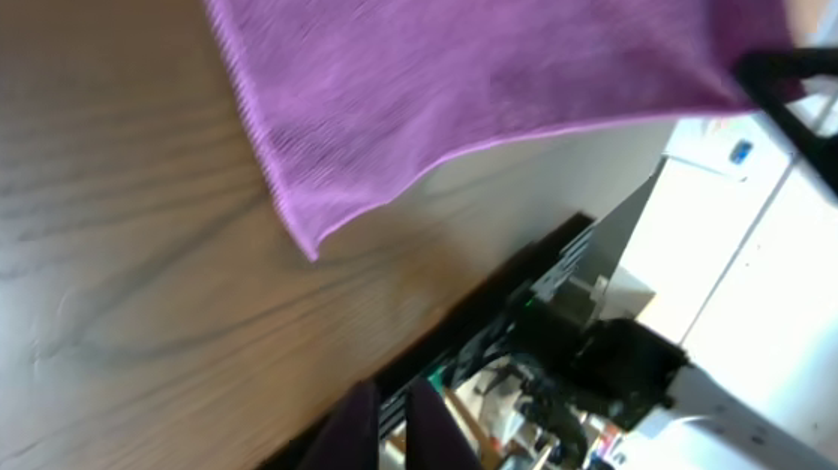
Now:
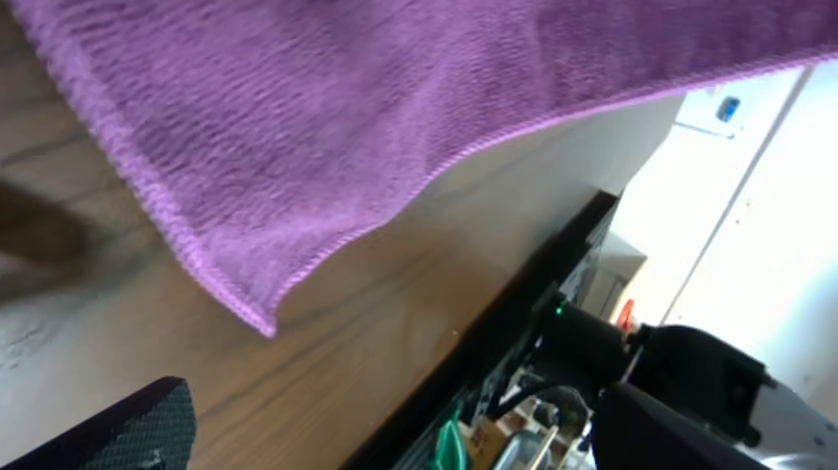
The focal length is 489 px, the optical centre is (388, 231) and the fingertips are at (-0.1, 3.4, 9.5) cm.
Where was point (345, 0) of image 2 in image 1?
[373, 69]
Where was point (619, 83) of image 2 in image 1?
[538, 122]
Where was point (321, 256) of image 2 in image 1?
[347, 217]
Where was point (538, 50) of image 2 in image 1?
[488, 99]
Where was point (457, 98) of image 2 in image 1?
[438, 126]
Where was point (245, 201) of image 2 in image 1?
[311, 174]
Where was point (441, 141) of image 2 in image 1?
[425, 153]
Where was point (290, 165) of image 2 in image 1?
[335, 157]
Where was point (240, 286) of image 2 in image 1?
[302, 225]
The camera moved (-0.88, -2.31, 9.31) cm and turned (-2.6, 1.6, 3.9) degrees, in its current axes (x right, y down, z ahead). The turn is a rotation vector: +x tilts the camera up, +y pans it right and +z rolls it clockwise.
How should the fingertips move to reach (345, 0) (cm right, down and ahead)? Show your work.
In image 1: (373, 69)
Lens distortion: small
Corrected for the turn = (373, 69) rotated by (2.6, -1.6, -3.9) degrees = (347, 46)
Disparity in y = 46 - 0 = 46 px
Pixels from centre = 46 - 231 = -185 px
Depth = (focal length · move down - pixels from centre · move ahead) / disparity = (489 · (-2.31) - (-185) · 9.31) / 46 = (-1129.59 - (-1722.35)) / 46 = 592.76 / 46 = 12.9 cm
Right of the camera = (x - centre x) · depth / focal length = (345 - 388) · 12.9 / 489 = -1.1 cm
Down from the camera = (y - centre y) · depth / focal length = (0 - 231) · 12.9 / 489 = -6.1 cm
Offset = (right, down, depth) - fingertips = (-1.1, -6.1, 12.9) - (-0.1, 3.4, 9.5) = (-1.0, -9.5, 3.4) cm
If I closed now, would that point be between the fingertips? no
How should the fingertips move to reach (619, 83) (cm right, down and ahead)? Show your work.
In image 1: (538, 122)
Lens distortion: small
Corrected for the turn = (538, 122) rotated by (2.6, -1.6, -3.9) degrees = (516, 90)
Disparity in x = 516 - 619 = -103 px
Pixels from centre = 516 - 388 = 128 px
Depth = (focal length · move right - pixels from centre · move ahead) / disparity = (489 · (-0.88) - 128 · 9.31) / (-103) = (-430.32 - 1191.68) / (-103) = -1622 / (-103) = 15.7 cm
Right of the camera = (x - centre x) · depth / focal length = (619 - 388) · 15.7 / 489 = 7.4 cm
Down from the camera = (y - centre y) · depth / focal length = (83 - 231) · 15.7 / 489 = -4.8 cm
Offset = (right, down, depth) - fingertips = (7.4, -4.8, 15.7) - (-0.1, 3.4, 9.5) = (7.5, -8.2, 6.2) cm
If I closed now, would that point be between the fingertips? no
